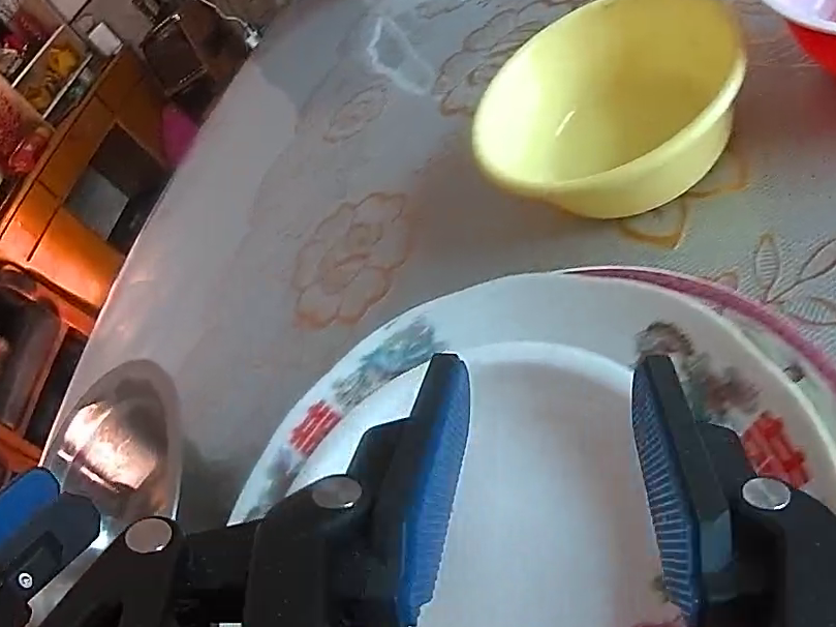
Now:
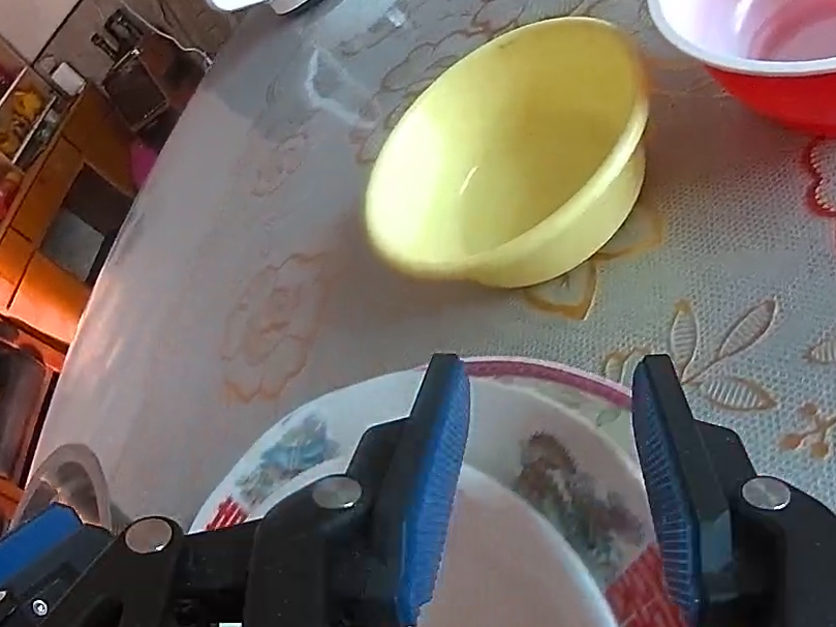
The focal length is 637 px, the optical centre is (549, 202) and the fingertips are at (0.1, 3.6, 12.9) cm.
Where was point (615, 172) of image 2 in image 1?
[714, 117]
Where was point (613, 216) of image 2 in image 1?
[705, 159]
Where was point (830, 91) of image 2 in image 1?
out of view
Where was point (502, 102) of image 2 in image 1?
[600, 56]
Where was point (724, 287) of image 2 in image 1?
[804, 223]
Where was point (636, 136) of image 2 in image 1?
[735, 85]
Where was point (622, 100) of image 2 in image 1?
[719, 57]
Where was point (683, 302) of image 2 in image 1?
[767, 235]
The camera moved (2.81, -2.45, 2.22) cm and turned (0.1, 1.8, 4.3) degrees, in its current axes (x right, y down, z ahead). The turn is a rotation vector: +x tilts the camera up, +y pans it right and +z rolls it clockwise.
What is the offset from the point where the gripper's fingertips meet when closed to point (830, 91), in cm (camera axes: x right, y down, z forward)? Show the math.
Match in image 1: out of view, so can't triangulate
Estimated depth ≈ 15.7 cm
Right of the camera ≈ 7.5 cm
Down from the camera ≈ -3.0 cm
From the fingertips = (right, down, depth) − fingertips = (7.5, -3.0, 15.7) − (0.1, 3.6, 12.9) = (7.4, -6.6, 2.8) cm
Would the fingertips close on that exact spot? no
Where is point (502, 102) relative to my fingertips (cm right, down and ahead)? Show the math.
Match in image 1: (600, 56)
Lens distortion: small
Corrected for the turn = (600, 56) rotated by (-0.1, -1.8, -4.3) degrees = (569, 55)
Disparity in x = 569 − 502 = 67 px
Pixels from centre = 569 − 549 = 20 px
Depth = (focal length × move right − pixels from centre × move ahead) / disparity = (637 × 2.81 − 20 × 2.22) / 67 = (1789.97 − 44.4) / 67 = 1745.57 / 67 = 26.1 cm
Right of the camera = (x − centre x) × depth / focal length = (502 − 549) × 26.1 / 637 = -1.9 cm
Down from the camera = (y − centre y) × depth / focal length = (102 − 202) × 26.1 / 637 = -4.1 cm
From the fingertips = (right, down, depth) − fingertips = (-1.9, -4.1, 26.1) − (0.1, 3.6, 12.9) = (-2.0, -7.7, 13.2) cm
Would the fingertips close on that exact spot? no
